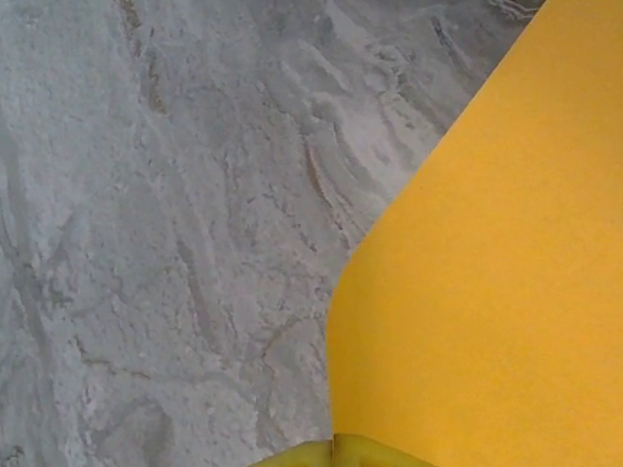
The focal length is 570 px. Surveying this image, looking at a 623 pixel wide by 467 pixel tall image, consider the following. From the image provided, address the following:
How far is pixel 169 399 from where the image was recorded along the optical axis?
0.189m

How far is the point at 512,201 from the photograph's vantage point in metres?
0.138

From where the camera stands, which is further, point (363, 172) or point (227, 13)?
point (227, 13)

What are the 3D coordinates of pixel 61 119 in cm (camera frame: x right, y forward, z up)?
(-11.9, 27.3, 5.4)

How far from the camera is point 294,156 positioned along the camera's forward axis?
0.189 m

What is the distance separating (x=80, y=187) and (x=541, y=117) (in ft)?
0.632

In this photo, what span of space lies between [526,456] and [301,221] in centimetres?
9.4

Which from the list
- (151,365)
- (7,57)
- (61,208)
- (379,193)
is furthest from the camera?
(7,57)

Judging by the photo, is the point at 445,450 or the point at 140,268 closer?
the point at 445,450

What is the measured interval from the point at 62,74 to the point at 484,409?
0.256 metres

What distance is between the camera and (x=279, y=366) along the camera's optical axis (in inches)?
6.66

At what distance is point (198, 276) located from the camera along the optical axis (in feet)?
0.647

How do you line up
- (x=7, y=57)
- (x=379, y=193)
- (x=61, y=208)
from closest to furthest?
(x=379, y=193), (x=61, y=208), (x=7, y=57)

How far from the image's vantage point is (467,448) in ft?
0.397

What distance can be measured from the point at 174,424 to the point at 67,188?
0.126m

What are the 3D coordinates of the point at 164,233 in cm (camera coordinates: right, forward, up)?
(-5.5, 21.3, 0.0)

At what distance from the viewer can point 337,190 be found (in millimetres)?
175

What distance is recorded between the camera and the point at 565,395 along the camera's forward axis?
0.120 metres

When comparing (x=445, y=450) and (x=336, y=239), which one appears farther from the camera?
(x=336, y=239)

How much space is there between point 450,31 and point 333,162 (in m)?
0.053

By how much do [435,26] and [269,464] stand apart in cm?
14.0

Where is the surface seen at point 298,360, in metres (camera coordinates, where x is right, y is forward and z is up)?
(-0.004, 0.166, -0.038)

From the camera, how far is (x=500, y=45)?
0.159m
